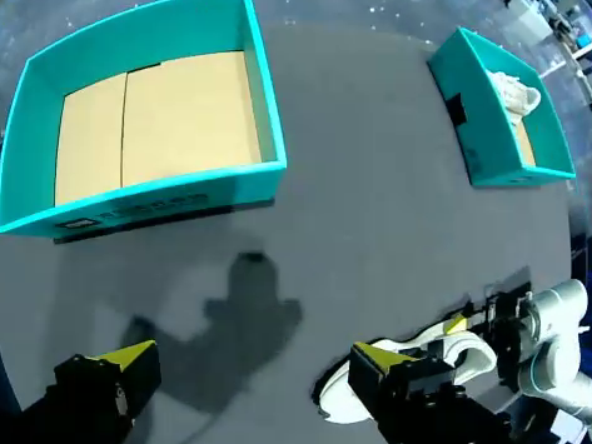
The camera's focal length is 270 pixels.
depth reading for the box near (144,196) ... 23.1 cm
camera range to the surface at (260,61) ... 24.7 cm
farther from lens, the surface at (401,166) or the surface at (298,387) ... the surface at (401,166)
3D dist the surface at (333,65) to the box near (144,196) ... 39.2 cm
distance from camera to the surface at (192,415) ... 31.3 cm
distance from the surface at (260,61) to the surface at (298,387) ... 43.8 cm
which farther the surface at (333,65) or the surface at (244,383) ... the surface at (333,65)
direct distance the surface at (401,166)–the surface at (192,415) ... 53.4 cm
